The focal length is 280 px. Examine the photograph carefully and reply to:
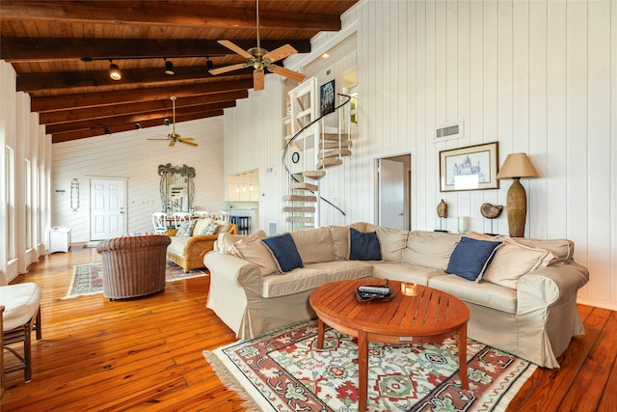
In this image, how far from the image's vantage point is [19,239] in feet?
15.6

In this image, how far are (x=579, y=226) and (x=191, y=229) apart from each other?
6.10 meters

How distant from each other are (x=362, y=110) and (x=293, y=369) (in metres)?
4.77

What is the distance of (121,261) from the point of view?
3377 millimetres

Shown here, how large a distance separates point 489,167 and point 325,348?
10.6ft

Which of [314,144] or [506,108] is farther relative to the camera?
[314,144]

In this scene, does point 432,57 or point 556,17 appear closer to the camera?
point 556,17

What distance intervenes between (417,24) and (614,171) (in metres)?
3.33

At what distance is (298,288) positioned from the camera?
2691mm

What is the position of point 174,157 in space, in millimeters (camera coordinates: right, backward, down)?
(-4690, -9688, -1681)

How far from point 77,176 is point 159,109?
3.31 m

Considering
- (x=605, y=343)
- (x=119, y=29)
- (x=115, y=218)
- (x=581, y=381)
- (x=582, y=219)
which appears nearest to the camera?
(x=581, y=381)

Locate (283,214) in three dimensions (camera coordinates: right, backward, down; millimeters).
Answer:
(-673, -7609, 238)

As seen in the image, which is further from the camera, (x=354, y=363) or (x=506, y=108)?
(x=506, y=108)

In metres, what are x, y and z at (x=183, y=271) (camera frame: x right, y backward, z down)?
(-2.24, -4.98, 1.18)

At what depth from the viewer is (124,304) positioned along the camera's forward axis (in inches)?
134

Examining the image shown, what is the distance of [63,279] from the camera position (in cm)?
451

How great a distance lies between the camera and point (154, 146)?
9398 mm

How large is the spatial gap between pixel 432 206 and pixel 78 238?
969cm

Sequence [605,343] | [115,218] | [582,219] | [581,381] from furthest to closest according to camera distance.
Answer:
[115,218]
[582,219]
[605,343]
[581,381]

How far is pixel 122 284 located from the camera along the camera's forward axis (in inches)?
135

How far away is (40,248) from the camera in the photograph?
6391 millimetres

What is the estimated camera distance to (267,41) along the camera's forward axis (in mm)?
6148
